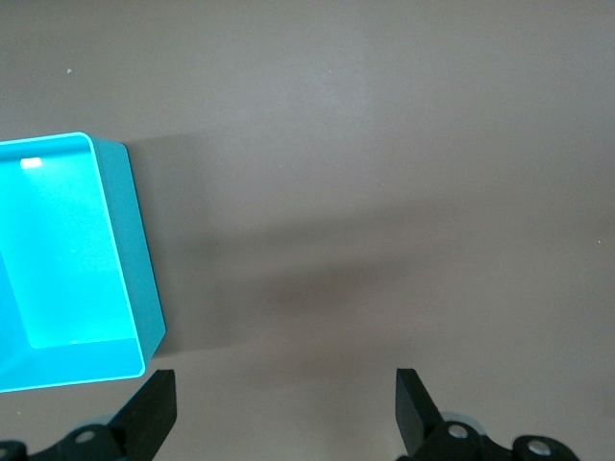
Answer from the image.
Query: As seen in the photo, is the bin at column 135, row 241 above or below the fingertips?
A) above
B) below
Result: A
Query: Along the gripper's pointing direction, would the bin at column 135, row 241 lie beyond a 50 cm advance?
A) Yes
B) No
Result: B
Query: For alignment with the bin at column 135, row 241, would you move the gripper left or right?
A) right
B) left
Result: B
